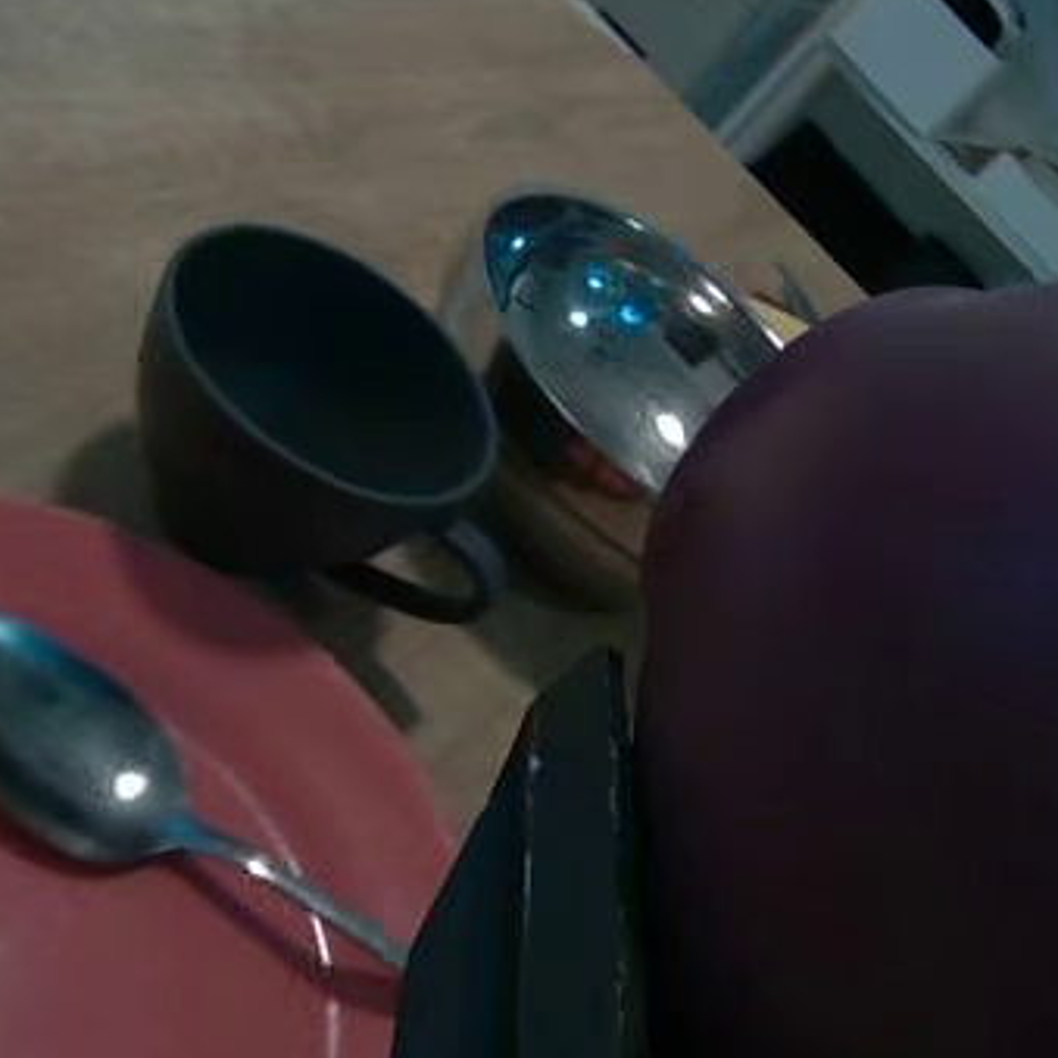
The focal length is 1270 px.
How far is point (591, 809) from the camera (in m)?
0.082
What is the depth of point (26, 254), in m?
0.379
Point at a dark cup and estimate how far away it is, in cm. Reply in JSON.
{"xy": [254, 447], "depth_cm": 29.1}
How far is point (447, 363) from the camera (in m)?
0.367
